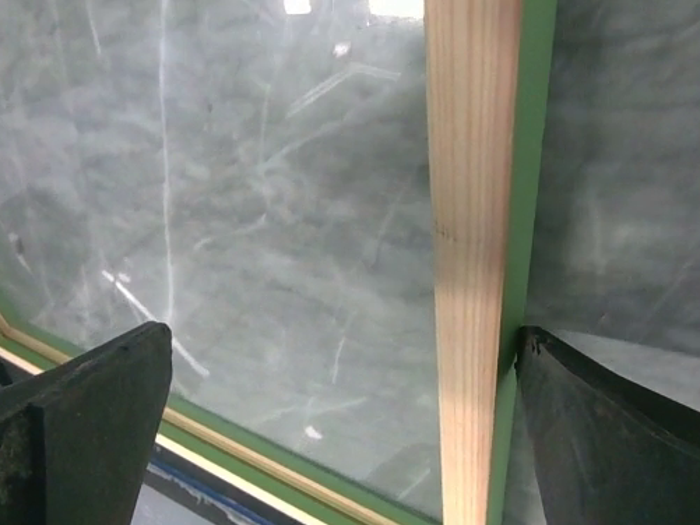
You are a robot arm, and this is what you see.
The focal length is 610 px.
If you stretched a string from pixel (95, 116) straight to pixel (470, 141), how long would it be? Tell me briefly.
They're about 14.1 centimetres apart.
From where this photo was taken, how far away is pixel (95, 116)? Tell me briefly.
It's about 19.8 centimetres away.
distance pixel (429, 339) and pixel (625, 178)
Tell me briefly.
About 8.2 centimetres apart.
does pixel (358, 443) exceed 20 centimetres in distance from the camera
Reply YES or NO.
YES
